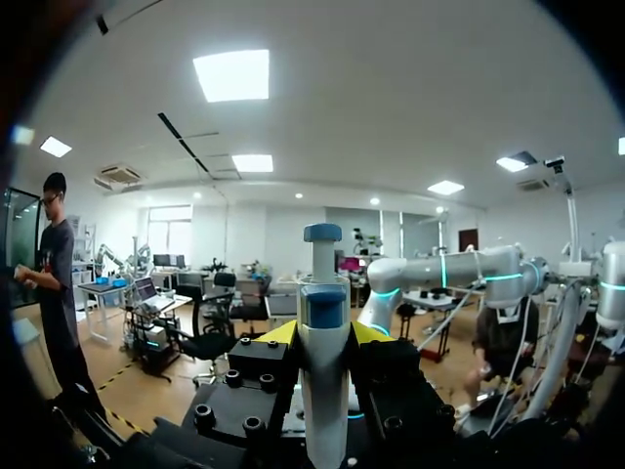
<question>Which is the closer of the two, point (202, 268) or point (187, 385)?</question>
<answer>point (187, 385)</answer>
<question>Depth of point (497, 265) from the viewer (cm)?</question>
<answer>42</answer>
<question>If I'm looking through this camera, how far away is point (434, 139) (cm)?</question>
<answer>208</answer>
<question>How far away does point (420, 118) sit from the point where this was shot (cm)?</question>
<answer>173</answer>
